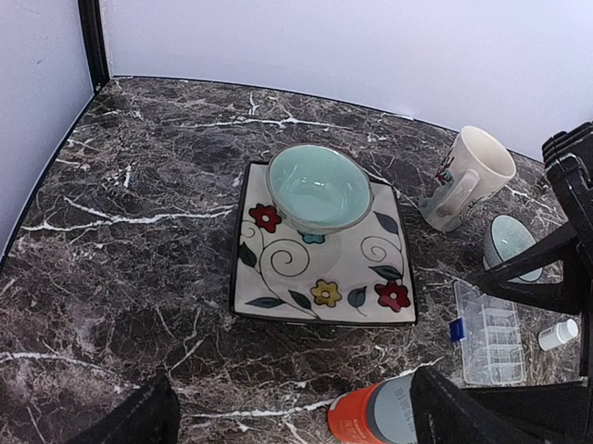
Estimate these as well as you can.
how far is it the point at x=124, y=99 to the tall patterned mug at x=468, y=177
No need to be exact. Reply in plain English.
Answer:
The distance of the point at x=124, y=99 from the tall patterned mug at x=468, y=177 is about 21 inches.
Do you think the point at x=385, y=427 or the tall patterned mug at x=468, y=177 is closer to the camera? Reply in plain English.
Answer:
Between the point at x=385, y=427 and the tall patterned mug at x=468, y=177, the lens is nearest to the point at x=385, y=427.
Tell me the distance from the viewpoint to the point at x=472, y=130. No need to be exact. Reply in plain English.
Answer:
Looking through the camera, the point at x=472, y=130 is about 15 inches away.
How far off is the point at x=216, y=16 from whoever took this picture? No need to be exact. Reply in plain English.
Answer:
The point at x=216, y=16 is at a depth of 18 inches.
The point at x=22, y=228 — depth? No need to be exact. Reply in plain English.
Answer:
The estimated depth of the point at x=22, y=228 from the camera is 12 inches.
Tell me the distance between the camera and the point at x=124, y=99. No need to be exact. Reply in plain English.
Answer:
The point at x=124, y=99 appears at a camera distance of 18 inches.
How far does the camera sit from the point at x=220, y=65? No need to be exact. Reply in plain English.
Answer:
Seen from the camera, the point at x=220, y=65 lies at a depth of 21 inches.
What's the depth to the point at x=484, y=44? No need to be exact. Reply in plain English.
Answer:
Looking through the camera, the point at x=484, y=44 is about 18 inches away.
